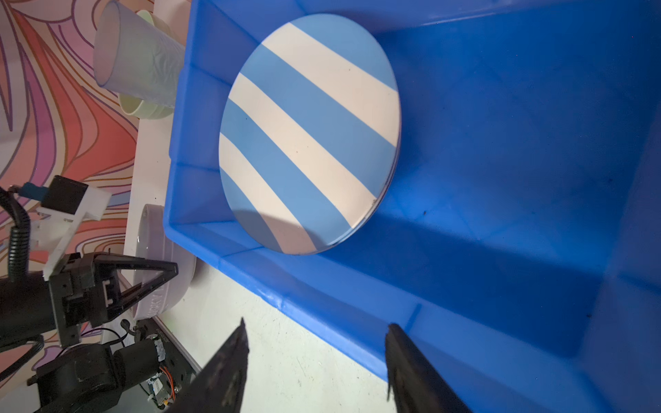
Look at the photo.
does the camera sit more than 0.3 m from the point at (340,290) no
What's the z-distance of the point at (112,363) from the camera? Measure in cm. 36.6 cm
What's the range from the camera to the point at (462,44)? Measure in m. 0.184 m
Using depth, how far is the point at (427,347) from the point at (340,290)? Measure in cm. 6.7 cm
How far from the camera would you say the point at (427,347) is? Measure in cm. 13.4 cm
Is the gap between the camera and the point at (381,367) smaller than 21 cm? yes
